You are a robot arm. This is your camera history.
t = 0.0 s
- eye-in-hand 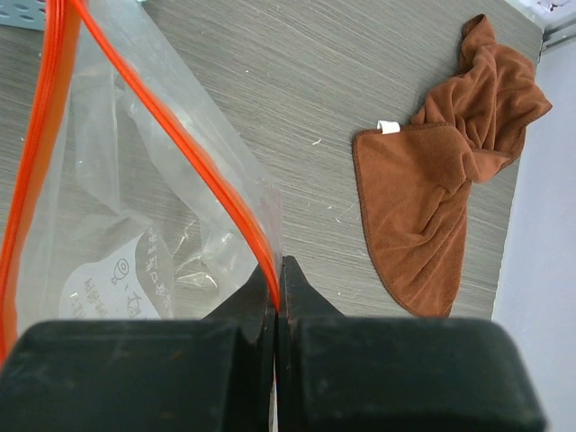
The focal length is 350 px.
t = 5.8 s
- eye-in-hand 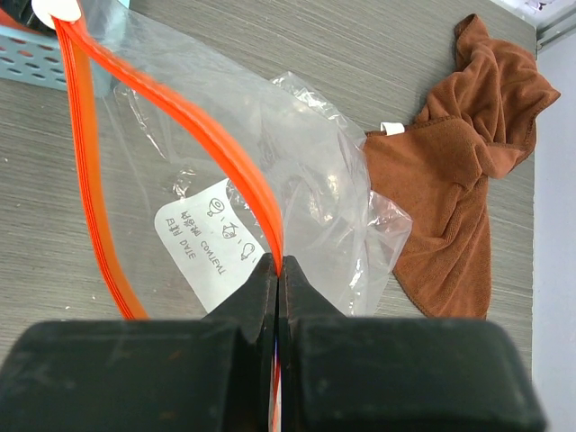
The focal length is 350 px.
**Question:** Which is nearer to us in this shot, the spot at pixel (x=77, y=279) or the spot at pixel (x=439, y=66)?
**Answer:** The spot at pixel (x=77, y=279).

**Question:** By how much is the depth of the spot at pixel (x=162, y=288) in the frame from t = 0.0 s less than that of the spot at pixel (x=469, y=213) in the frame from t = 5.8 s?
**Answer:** 0.079 meters.

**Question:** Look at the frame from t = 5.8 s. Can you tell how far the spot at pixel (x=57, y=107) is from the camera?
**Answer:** ~0.280 meters.

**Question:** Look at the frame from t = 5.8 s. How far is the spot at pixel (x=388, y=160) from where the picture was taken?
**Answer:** ~0.391 meters.

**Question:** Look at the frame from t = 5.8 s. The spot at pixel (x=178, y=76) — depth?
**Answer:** ~0.324 meters.

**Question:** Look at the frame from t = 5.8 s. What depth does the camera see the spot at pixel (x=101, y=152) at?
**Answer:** ~0.289 meters.

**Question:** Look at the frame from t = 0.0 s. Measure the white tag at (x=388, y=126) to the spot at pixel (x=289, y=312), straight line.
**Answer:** ~0.375 meters.

